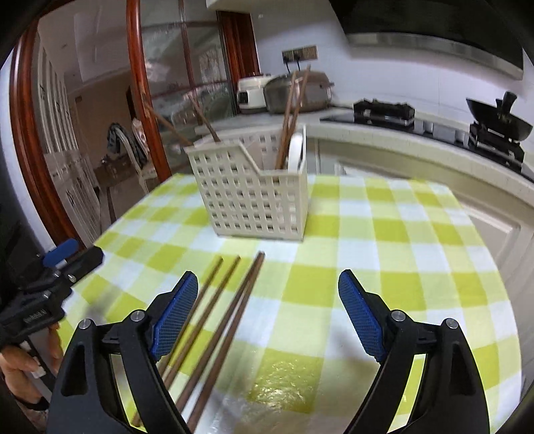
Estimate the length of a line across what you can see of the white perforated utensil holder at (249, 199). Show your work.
Actual span ≈ 16.4 cm
Edges: (244, 128), (248, 236)
Apparent span = √((248 − 244)² + (236 − 128)²) = 108 px
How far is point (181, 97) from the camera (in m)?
1.046
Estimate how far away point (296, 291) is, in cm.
22.4
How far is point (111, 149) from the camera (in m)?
1.668
